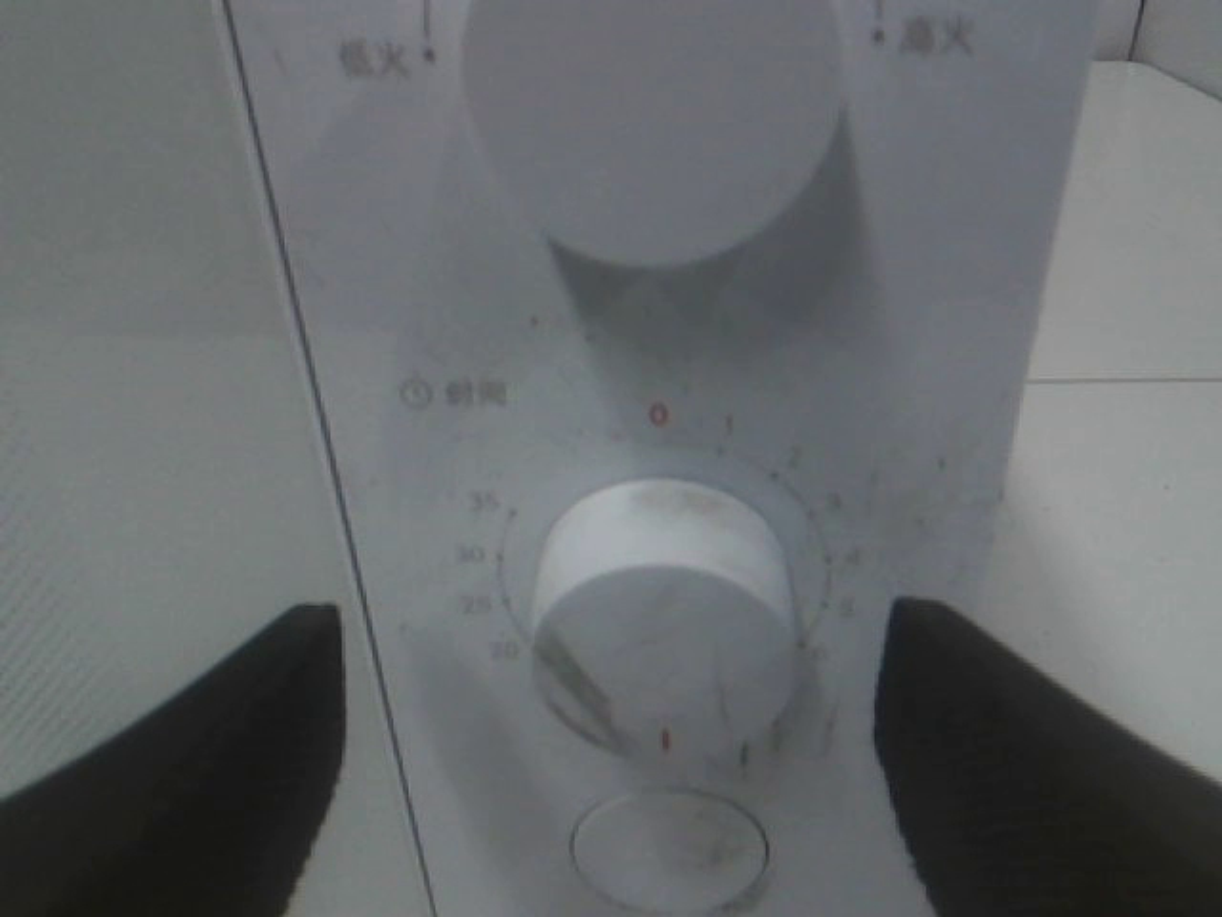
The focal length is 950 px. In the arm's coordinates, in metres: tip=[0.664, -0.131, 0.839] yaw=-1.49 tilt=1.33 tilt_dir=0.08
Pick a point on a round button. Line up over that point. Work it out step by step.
Round button: pixel (667, 849)
Going straight down, the gripper lands at: (612, 739)
Error right in the picture ≈ 0.010 m
Error up in the picture ≈ 0.016 m, ignoring height (the point only appears below the landing spot because of the viewpoint)
Picture right, in the arm's axes = (cos(yaw), sin(yaw)) = (cos(-1.49), sin(-1.49)) = (0.081, -0.997)
Picture up, in the arm's axes = (-sin(yaw), cos(yaw)) = (0.997, 0.081)
Move = error right · picture right + error up · picture up = 0.010 · (0.081, -0.997) + 0.016 · (0.997, 0.081) = (0.017, -0.009) m
Target = tip + move = (0.664, -0.131) + (0.017, -0.009) = (0.681, -0.140) m
Length of the move = √(0.017² + (-0.009)²) = 0.019 m
Lined up already (within 0.02 m)? 0.019 < 0.02, so yes
